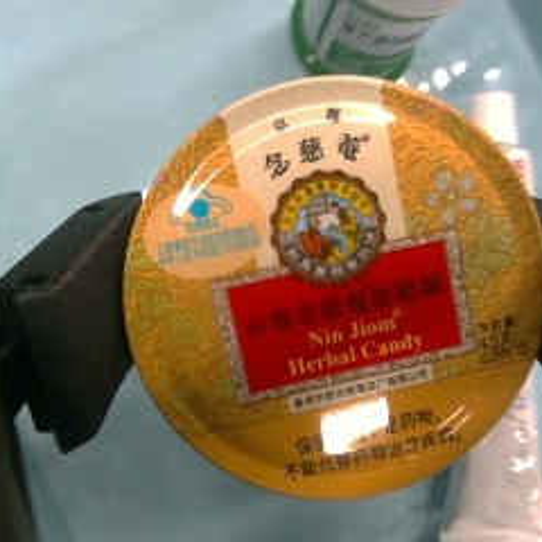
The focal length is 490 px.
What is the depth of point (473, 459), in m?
0.132
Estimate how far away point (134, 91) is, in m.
0.145
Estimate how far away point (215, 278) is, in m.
0.077
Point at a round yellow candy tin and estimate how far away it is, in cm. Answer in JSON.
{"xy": [335, 267], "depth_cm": 7.8}
